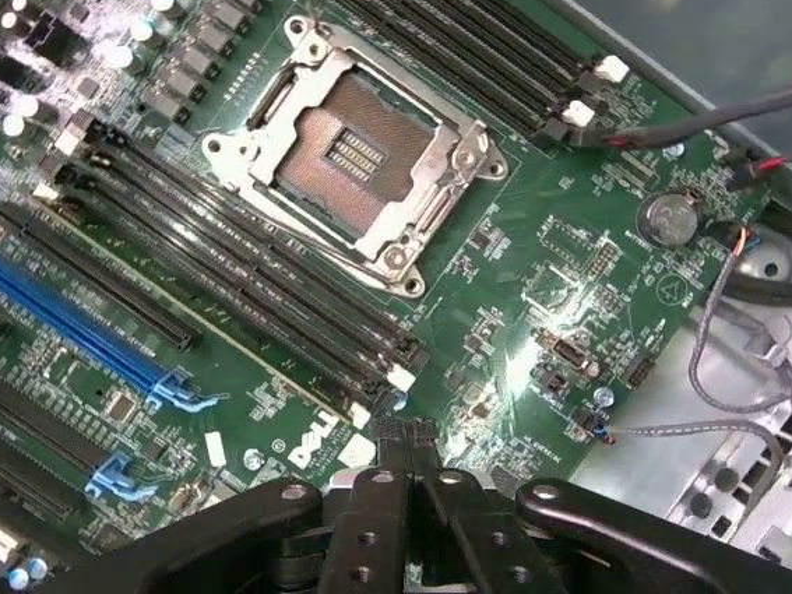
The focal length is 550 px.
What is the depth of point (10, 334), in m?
0.22
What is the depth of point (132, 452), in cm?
21.9
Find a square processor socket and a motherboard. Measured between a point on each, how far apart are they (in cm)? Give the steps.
Square processor socket: at (354, 157), depth ≈ 21.4 cm
Motherboard: at (257, 215), depth ≈ 21.4 cm
Offset in the image plane ≈ 4.4 cm
Depth offset = 21.4 - 21.4 = 0.0 cm
Distance = √(offset in the image plane² + depth offset²) = √(4.4² + 0.0²) = 4.4 cm
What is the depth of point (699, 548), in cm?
8.2
